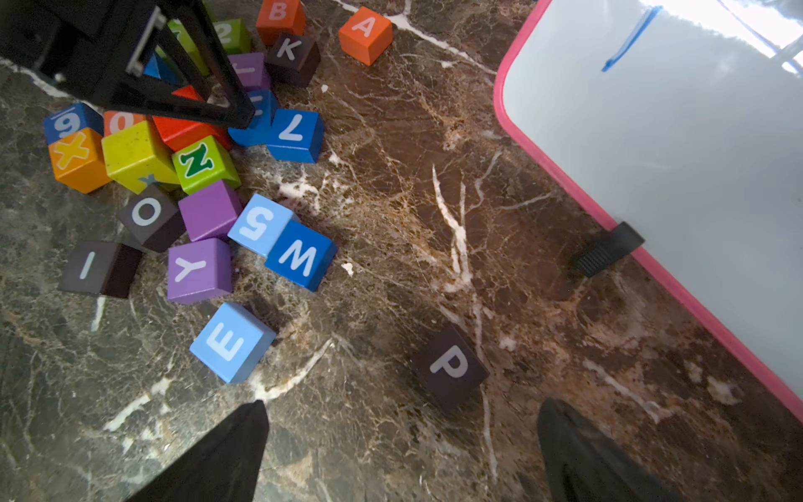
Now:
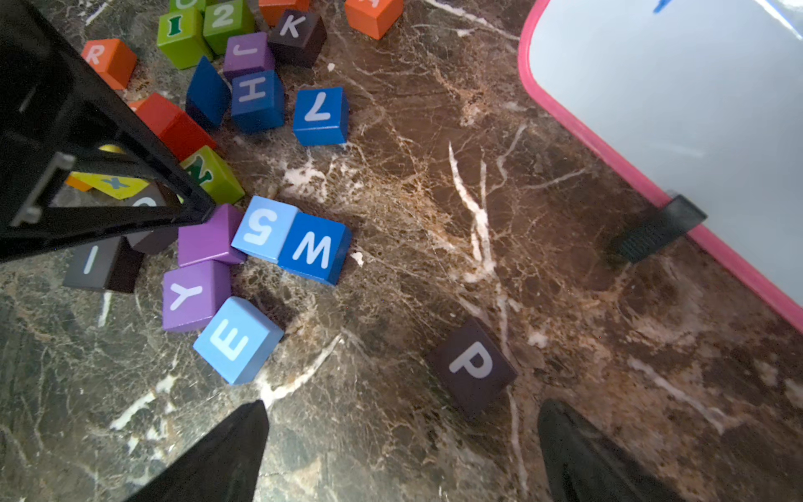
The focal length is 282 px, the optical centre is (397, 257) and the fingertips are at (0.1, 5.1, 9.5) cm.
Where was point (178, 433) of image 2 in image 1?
[173, 432]
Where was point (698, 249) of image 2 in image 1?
[641, 267]
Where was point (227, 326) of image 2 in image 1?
[223, 329]
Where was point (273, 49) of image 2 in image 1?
[270, 70]
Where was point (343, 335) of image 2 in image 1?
[333, 340]
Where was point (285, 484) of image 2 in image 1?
[278, 478]
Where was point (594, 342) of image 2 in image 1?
[555, 346]
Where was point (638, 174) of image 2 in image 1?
[591, 202]
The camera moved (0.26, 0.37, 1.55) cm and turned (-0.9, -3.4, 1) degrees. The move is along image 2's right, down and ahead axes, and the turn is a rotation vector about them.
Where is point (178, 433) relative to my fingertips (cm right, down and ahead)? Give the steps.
Match in image 1: (173, 432)
Lens distortion: small
With the camera's turn undone = (173, 432) rotated by (0.9, 3.4, -1) degrees = (204, 422)
Disparity in x = 204 - 178 = 26 px
Pixels from centre = 204 - 397 = -193 px
Depth = (focal length · move right - pixels from centre · move ahead) / disparity = (282 · 0.26 - (-193) · 1.55) / 26 = (73.32 - (-299.15)) / 26 = 372.47 / 26 = 14.3 cm
Right of the camera ≈ -11.1 cm
Down from the camera ≈ 8.3 cm
From the fingertips = (right, down, depth) - fingertips = (-11.1, 8.3, 14.3) - (0.1, 5.1, 9.5) = (-11.2, 3.2, 4.8) cm
Between the fingers? no
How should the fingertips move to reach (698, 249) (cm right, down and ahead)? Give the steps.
Match in image 1: (641, 267)
Lens distortion: small
With the camera's turn undone = (641, 267) rotated by (0.9, 3.4, -1) degrees = (672, 258)
Disparity in x = 672 - 698 = -26 px
Pixels from centre = 672 - 397 = 275 px
Depth = (focal length · move right - pixels from centre · move ahead) / disparity = (282 · 0.26 - 275 · 1.55) / (-26) = (73.32 - 426.25) / (-26) = -352.93 / (-26) = 13.6 cm
Right of the camera = (x - centre x) · depth / focal length = (698 - 397) · 13.6 / 282 = 14.5 cm
Down from the camera = (y - centre y) · depth / focal length = (249 - 257) · 13.6 / 282 = -0.4 cm
From the fingertips = (right, down, depth) - fingertips = (14.5, -0.4, 13.6) - (0.1, 5.1, 9.5) = (14.4, -5.5, 4.1) cm
Between the fingers? no
